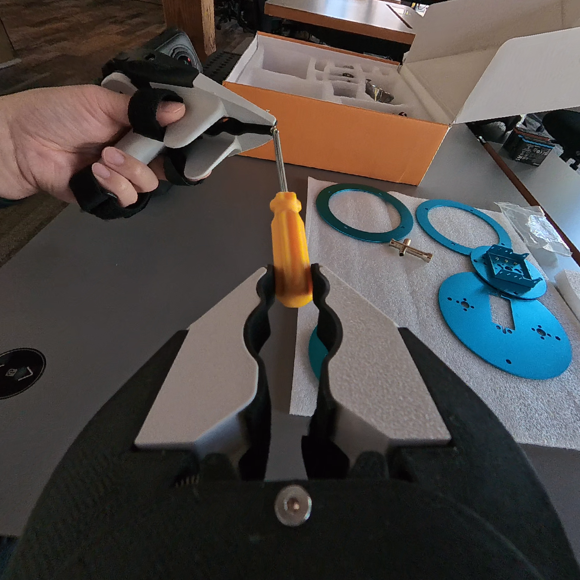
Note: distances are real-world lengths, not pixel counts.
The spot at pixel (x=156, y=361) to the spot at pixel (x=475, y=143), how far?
73.0 centimeters

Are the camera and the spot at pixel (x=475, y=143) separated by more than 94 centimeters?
nope

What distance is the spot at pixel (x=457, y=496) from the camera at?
5.3 centimeters

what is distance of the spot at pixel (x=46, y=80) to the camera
236.2 centimeters

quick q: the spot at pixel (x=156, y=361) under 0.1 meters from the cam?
yep

